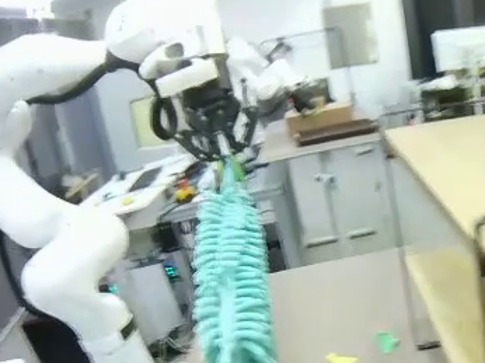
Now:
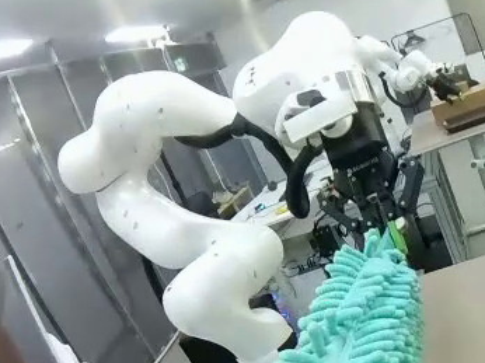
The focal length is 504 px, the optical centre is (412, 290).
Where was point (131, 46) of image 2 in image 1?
[10, 13]
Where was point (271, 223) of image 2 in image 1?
[118, 212]
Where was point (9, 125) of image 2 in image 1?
out of view
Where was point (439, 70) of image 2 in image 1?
[299, 84]
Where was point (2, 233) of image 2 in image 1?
out of view
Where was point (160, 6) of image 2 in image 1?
out of view
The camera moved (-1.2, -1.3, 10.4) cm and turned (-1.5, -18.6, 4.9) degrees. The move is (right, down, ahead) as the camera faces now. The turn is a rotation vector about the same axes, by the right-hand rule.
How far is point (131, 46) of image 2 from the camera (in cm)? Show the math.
In image 1: (10, 13)
Lens distortion: too large to triangulate
Estimated depth ≈ 364.5 cm
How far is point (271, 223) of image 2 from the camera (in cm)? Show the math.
In image 1: (118, 212)
Lens distortion: too large to triangulate
Estimated depth ≈ 224.3 cm
